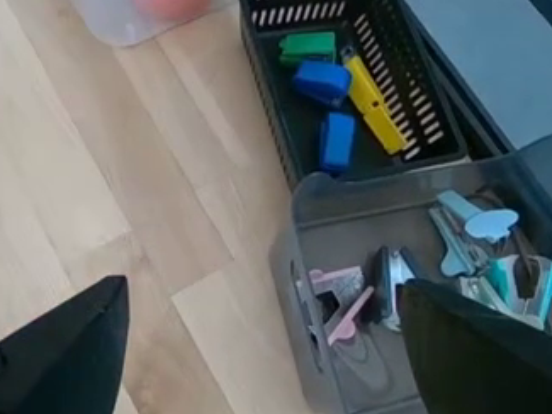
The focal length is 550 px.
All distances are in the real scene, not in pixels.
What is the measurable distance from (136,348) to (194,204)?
0.097 m

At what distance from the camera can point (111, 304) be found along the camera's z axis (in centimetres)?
8.9

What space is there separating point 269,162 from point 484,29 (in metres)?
1.440

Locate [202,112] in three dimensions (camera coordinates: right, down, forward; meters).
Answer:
(-0.051, -0.065, 0.377)

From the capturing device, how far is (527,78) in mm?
1555

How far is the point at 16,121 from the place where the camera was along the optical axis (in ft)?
1.120

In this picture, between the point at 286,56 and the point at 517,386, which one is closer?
the point at 517,386

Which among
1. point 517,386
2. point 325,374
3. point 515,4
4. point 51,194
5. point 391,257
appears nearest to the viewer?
point 517,386

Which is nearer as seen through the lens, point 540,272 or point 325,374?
point 325,374

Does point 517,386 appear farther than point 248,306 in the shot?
No

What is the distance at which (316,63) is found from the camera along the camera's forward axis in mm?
386

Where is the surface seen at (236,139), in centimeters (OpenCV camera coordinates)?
(-2.7, -4.6, 37.6)

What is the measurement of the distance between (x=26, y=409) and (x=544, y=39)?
1.808 meters

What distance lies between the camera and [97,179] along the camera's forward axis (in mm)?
343

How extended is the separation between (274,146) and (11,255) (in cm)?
18.3

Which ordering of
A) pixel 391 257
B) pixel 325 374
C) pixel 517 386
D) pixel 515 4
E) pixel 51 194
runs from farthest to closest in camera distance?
pixel 515 4 → pixel 391 257 → pixel 51 194 → pixel 325 374 → pixel 517 386

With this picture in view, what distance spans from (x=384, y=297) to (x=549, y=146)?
134 mm

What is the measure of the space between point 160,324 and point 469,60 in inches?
57.65

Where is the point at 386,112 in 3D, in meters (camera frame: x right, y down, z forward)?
(0.075, -0.065, 0.391)

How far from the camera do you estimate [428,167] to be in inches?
13.51

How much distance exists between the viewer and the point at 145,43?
0.384 metres

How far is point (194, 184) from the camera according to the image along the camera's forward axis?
35.8cm

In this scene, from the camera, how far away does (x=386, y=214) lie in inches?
15.01
